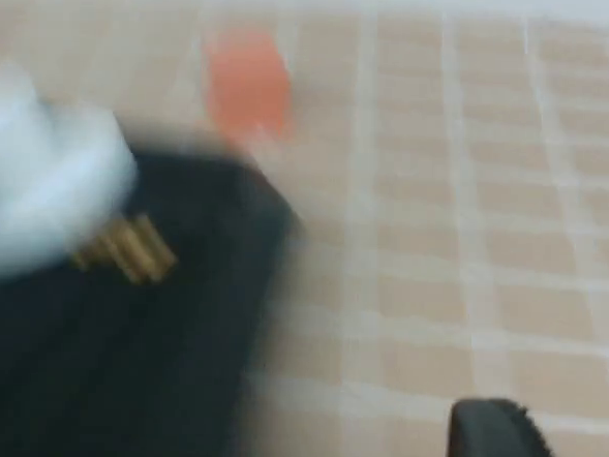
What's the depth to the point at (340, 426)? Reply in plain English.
Relative to the camera, the point at (340, 426) sits at a depth of 34.2 cm.

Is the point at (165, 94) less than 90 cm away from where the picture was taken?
Yes.

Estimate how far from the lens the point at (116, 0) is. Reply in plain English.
The depth of the point at (116, 0) is 64.1 cm.

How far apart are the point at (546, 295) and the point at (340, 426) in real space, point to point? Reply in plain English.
distance from the point at (546, 295) to the point at (340, 426) is roughly 11.2 cm

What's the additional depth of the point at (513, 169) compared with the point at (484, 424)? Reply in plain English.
Depth-wise, the point at (513, 169) exceeds the point at (484, 424) by 36.3 cm.

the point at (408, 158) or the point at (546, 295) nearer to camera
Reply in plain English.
Of the point at (408, 158) and the point at (546, 295), the lower depth value goes to the point at (546, 295).

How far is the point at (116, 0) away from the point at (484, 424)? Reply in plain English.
The point at (116, 0) and the point at (484, 424) sit about 57.8 cm from each other.

